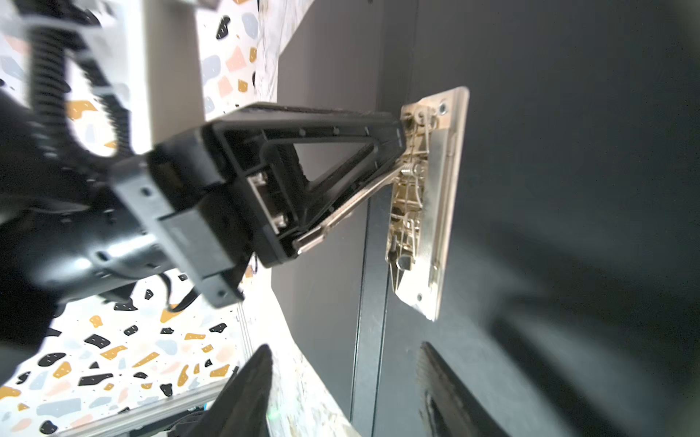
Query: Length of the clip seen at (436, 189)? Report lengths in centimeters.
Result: 9.9 cm
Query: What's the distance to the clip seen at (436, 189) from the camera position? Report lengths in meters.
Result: 0.112 m
